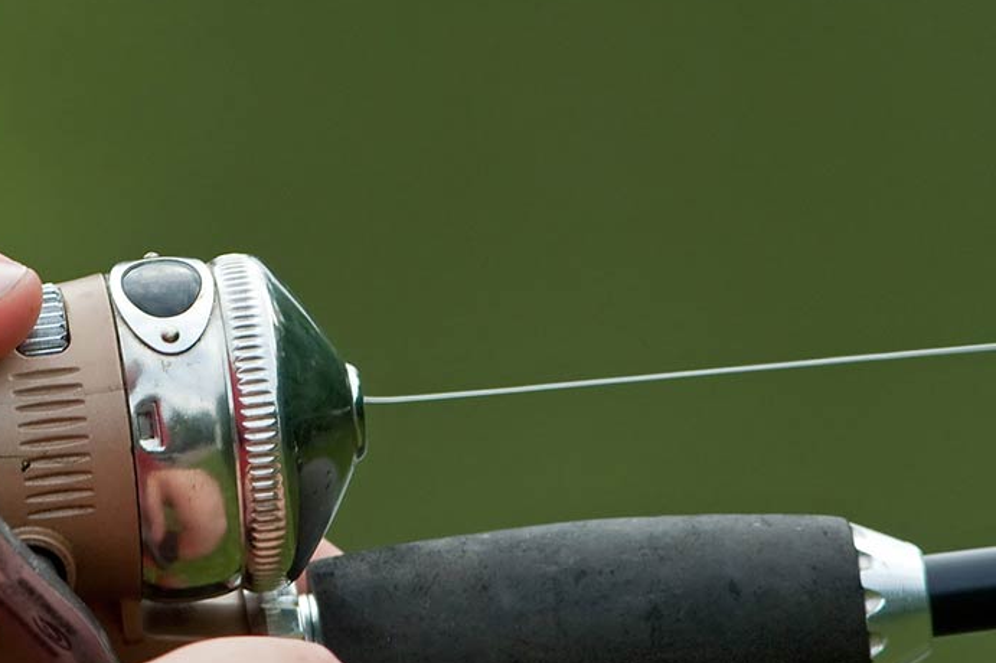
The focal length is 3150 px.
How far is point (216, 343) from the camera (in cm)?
51.1
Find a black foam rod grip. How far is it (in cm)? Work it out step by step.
Position in the image: (603, 630)
Edges: (327, 644), (864, 621)
Span in the image = √((864 − 327)² + (644 − 621)²) = 537 px
Real span ≈ 9.0 cm
Depth = focal length × real span ÷ span in the image = 3150 × 9.0 ÷ 537 = 52.8 cm
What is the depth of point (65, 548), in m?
0.51
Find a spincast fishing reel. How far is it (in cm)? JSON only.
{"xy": [82, 476], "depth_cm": 50.7}
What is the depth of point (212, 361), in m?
0.51
